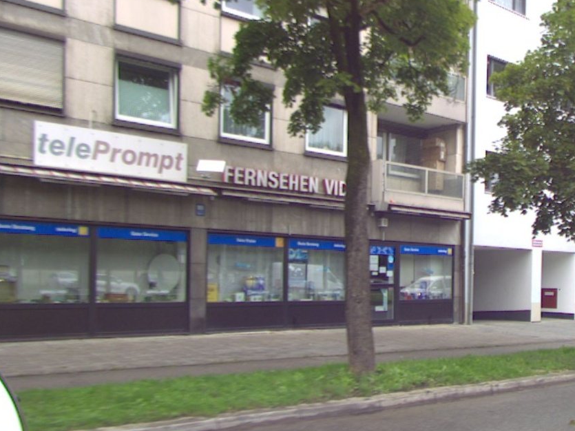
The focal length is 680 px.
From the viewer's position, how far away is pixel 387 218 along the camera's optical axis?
59.4 feet

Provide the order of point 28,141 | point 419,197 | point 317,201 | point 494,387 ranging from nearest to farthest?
point 494,387 < point 28,141 < point 317,201 < point 419,197

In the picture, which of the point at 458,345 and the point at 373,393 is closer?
the point at 373,393

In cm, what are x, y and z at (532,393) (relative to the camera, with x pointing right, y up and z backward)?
(354, -247, -938)

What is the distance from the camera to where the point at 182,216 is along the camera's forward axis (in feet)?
49.7

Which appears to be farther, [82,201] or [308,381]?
[82,201]

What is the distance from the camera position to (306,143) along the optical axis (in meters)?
17.0

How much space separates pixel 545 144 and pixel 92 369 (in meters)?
9.11

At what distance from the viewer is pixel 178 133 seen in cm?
1522

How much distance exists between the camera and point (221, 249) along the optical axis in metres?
16.2

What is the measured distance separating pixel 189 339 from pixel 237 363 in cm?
312

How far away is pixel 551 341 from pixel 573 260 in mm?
8911

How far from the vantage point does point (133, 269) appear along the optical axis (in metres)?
15.5

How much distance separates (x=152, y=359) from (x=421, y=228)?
1010 cm

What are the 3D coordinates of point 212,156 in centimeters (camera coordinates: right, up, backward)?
(-160, 122, -1565)

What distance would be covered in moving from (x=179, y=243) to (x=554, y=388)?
8932mm

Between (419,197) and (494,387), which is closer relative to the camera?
(494,387)

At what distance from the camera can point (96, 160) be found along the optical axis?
14210 millimetres

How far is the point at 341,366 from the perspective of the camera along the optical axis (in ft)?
33.5

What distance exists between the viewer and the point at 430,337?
15542mm

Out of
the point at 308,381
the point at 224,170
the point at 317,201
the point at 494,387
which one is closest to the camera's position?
the point at 308,381

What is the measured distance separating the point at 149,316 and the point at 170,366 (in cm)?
430

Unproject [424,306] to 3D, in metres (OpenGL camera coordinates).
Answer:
(3.90, -2.46, -19.04)
